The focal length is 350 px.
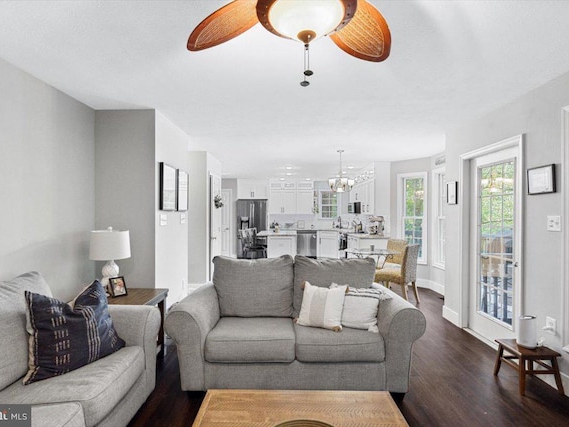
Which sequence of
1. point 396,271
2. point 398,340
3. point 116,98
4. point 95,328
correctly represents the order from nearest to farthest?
point 95,328 < point 398,340 < point 116,98 < point 396,271

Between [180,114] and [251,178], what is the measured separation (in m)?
6.93

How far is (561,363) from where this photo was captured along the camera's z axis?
2734 mm

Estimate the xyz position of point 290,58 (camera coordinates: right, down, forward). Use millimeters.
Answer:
(42, -1084, 2483)

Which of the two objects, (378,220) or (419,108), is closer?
(419,108)

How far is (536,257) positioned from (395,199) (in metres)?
4.04

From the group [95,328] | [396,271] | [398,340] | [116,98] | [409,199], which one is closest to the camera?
[95,328]

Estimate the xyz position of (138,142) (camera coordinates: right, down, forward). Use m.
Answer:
(-1.53, -0.75, 3.72)

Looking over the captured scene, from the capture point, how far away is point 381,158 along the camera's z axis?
667 cm

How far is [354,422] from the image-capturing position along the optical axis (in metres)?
1.58

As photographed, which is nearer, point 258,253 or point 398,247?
point 398,247

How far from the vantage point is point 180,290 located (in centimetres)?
461

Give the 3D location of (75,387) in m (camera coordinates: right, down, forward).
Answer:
(-1.05, 0.87, 1.77)

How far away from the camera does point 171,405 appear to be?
2.45 metres

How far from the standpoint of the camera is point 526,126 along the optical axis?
3160mm

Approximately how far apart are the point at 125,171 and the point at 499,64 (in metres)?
3.47

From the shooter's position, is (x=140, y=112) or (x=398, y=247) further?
(x=398, y=247)

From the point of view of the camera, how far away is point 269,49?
2355 mm

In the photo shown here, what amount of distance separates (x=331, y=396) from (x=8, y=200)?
101 inches

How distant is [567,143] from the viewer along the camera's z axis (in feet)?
8.80

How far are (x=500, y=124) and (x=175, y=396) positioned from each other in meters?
3.80

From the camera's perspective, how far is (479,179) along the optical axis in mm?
4059

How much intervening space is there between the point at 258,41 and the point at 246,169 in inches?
249
